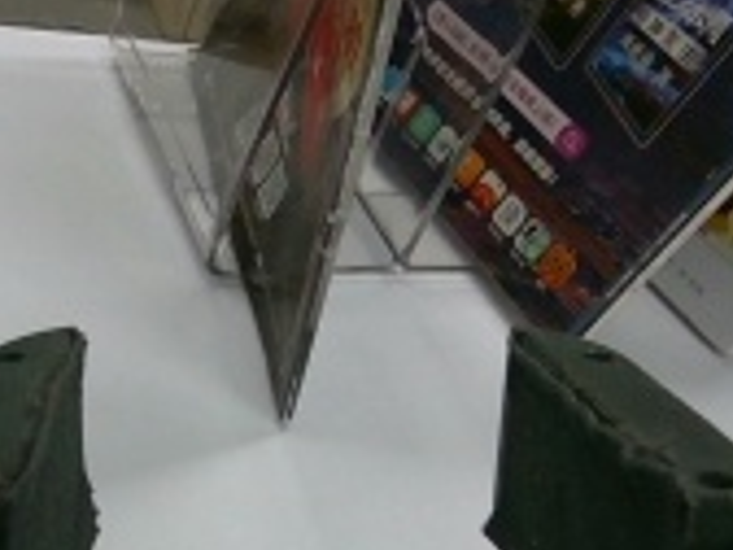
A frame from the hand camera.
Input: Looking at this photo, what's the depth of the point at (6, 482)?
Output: Around 6.9 cm.
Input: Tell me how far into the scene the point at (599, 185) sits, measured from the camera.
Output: Around 35.3 cm.
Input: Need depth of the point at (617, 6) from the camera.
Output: Around 35.4 cm.
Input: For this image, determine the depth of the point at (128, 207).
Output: Around 33.9 cm.
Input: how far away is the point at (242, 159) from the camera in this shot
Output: Around 33.4 cm.
